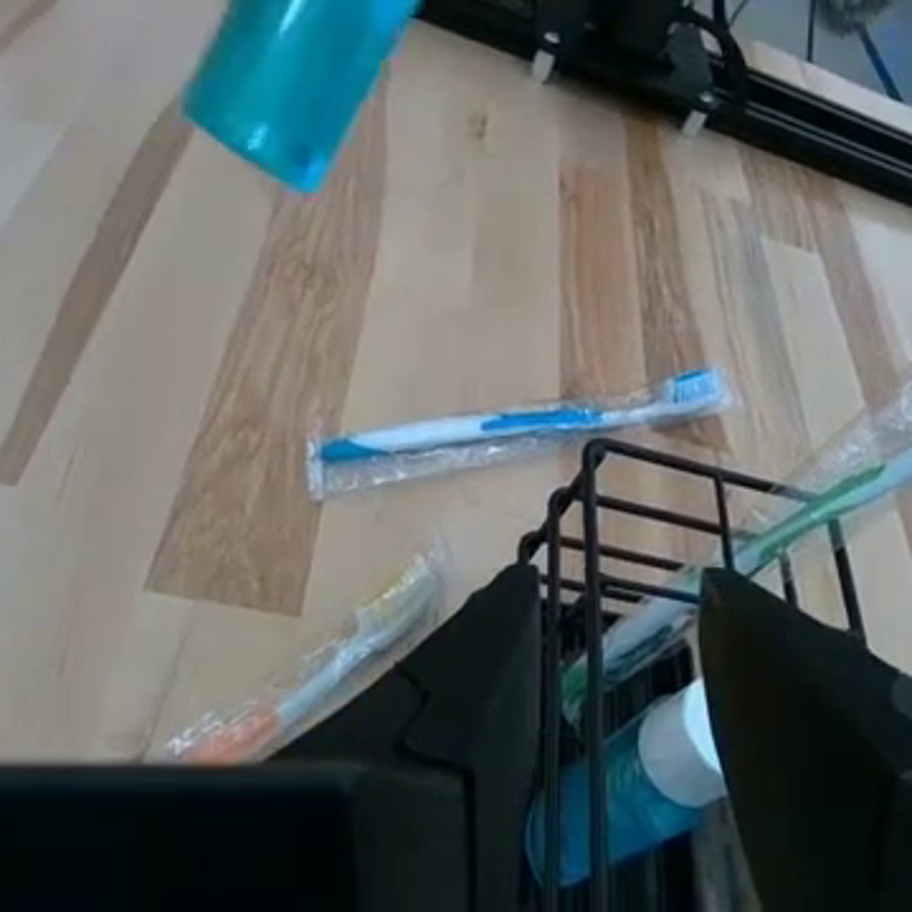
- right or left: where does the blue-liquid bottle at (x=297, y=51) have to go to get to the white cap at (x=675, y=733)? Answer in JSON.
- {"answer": "right"}
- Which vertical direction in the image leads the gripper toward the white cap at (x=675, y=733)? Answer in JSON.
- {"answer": "down"}
